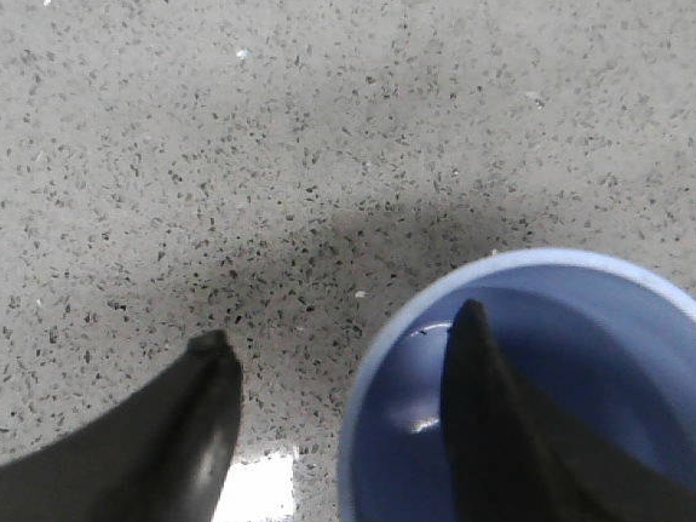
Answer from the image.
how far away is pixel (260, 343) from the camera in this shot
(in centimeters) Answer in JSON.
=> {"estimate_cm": 21.1}
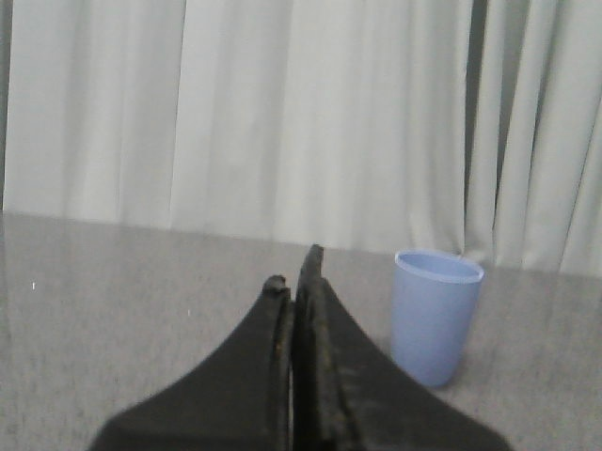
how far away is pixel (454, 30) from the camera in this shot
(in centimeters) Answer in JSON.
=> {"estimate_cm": 74.3}
